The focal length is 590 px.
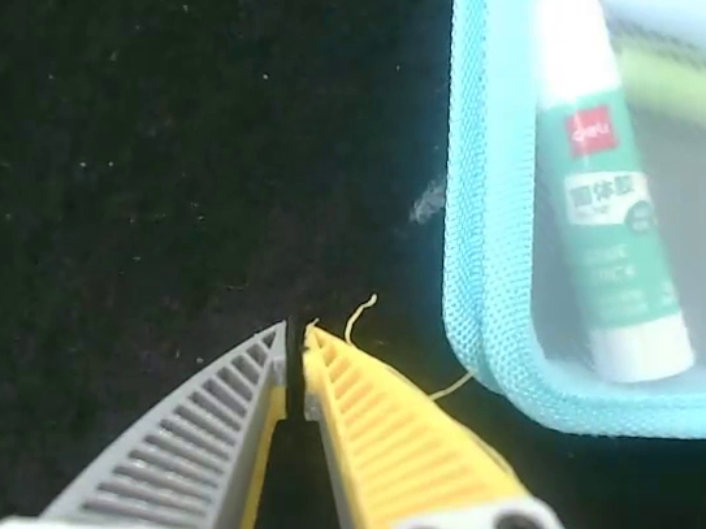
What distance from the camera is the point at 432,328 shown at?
13.8cm

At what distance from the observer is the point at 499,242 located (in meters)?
0.117

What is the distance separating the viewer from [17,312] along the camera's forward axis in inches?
5.17

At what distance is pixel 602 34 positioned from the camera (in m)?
0.125

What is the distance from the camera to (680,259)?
141mm

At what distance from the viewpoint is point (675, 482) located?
0.459 ft

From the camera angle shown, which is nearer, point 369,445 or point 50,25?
point 369,445

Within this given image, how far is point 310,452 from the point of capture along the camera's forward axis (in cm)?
13.5

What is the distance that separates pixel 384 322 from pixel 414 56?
6.4 cm

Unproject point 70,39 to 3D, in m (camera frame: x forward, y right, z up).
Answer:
(0.135, -0.065, 0.051)

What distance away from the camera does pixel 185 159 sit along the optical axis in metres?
0.136

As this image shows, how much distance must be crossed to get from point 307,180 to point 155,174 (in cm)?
3.5

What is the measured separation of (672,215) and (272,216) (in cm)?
9.5

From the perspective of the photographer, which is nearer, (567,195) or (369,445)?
(369,445)

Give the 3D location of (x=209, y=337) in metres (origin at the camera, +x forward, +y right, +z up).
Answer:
(0.134, -0.032, -0.016)

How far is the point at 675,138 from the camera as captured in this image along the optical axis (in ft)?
0.459

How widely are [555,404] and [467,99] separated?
6.6 cm

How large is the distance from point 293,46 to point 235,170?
33mm

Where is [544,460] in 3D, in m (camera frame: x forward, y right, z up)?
(0.138, 0.044, -0.045)
